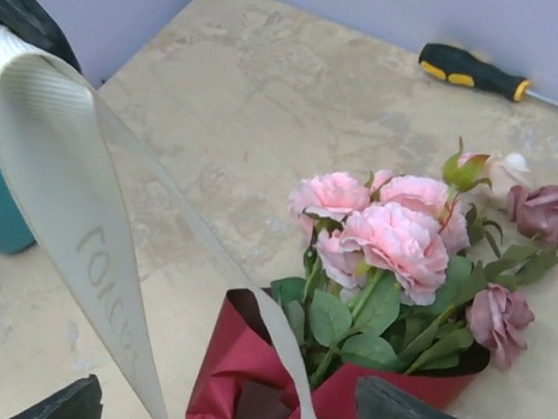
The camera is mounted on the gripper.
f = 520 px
### If the photo is trimmed a little at a time from the top, which of the pink bloom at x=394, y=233 or the bouquet gets cut off first?
the pink bloom

### In a vertically flipped version of this photo, is the bouquet on the left or right?
right

### In a list sorted by increasing x-coordinate, would an object exactly at the image centre come before or after the bouquet?
before

### Assuming x increases rightward, does the pink bloom have a larger x-coordinate than the image's centre pixel?
yes

### Cropping in from just one edge, from which edge, bottom or top, would the pink bloom survive longer than the bouquet?
bottom

